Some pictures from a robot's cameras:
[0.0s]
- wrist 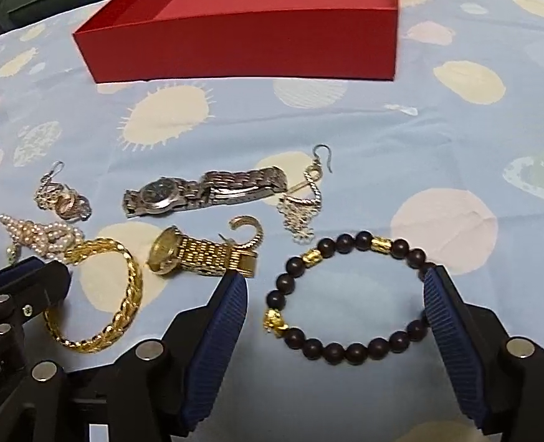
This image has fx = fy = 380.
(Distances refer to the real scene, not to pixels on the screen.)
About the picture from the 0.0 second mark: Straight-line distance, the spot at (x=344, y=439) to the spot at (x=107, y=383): 8 centimeters.
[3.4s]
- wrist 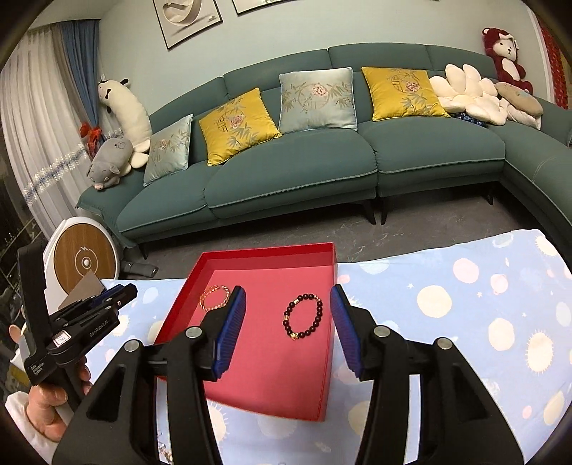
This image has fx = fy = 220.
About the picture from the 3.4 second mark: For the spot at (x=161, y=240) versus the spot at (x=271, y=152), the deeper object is the spot at (x=161, y=240).
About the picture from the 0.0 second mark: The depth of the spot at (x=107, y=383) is 8 centimeters.
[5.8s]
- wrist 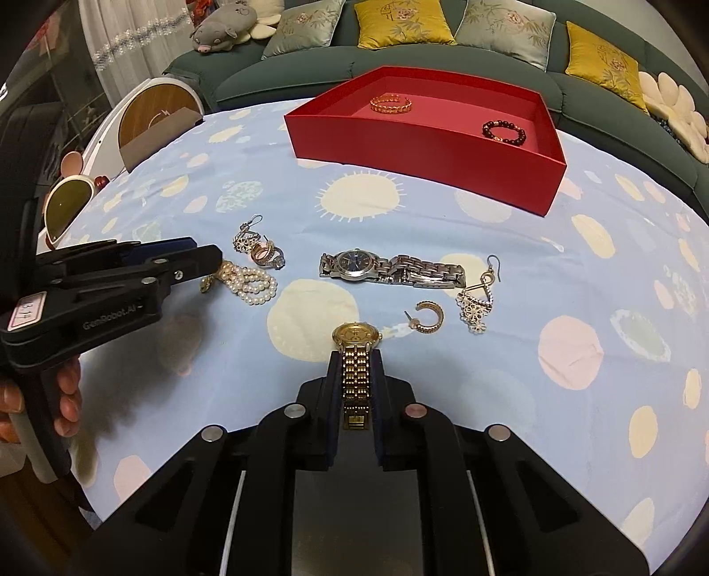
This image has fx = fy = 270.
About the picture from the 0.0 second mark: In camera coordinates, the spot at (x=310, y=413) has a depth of 13 centimeters.
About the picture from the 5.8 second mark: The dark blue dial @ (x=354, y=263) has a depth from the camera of 16 centimeters.
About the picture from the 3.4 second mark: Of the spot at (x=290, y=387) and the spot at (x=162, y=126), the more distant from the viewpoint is the spot at (x=162, y=126).
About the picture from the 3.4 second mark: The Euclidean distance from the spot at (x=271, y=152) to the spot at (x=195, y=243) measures 75 centimeters.
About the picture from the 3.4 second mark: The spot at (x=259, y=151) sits 98 centimeters from the camera.
